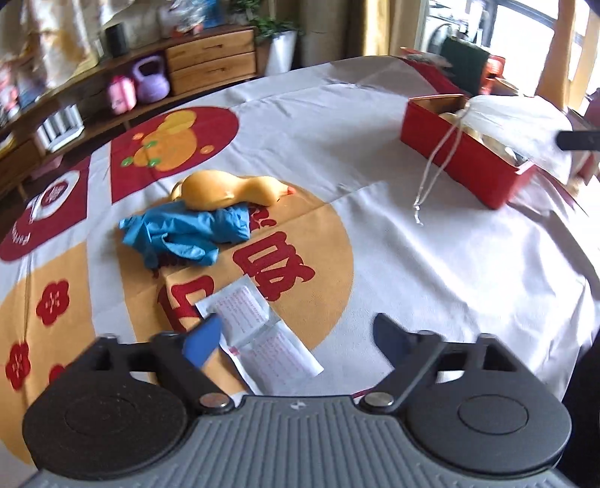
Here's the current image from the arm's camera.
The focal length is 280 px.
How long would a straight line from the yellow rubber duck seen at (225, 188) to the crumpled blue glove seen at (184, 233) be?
Approximately 57 mm.
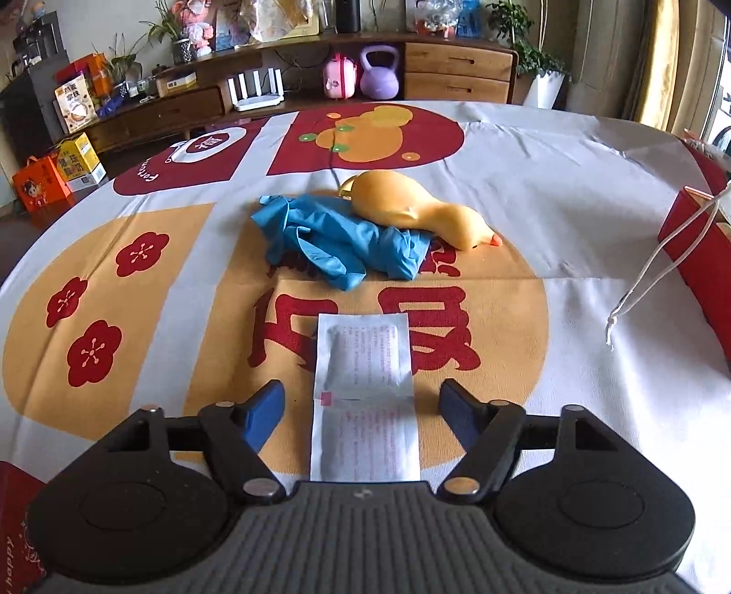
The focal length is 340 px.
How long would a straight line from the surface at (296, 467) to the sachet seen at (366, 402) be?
Approximately 45 mm.
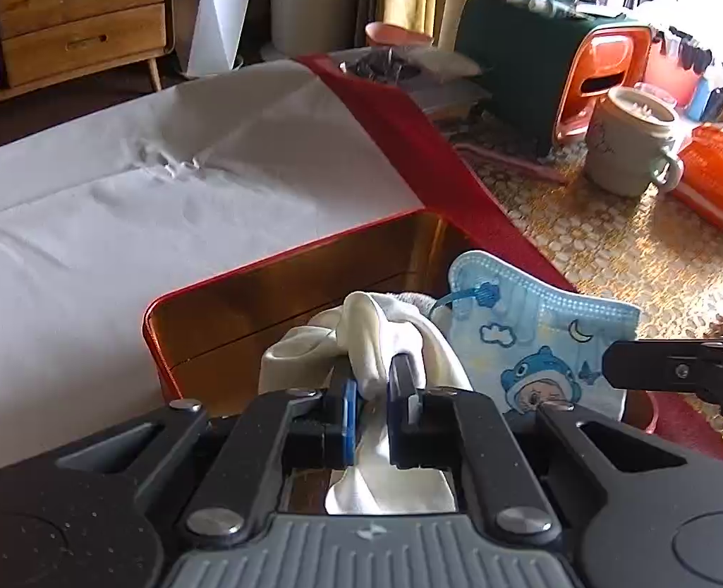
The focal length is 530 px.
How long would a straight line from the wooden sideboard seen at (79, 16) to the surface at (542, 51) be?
Approximately 1315 mm.
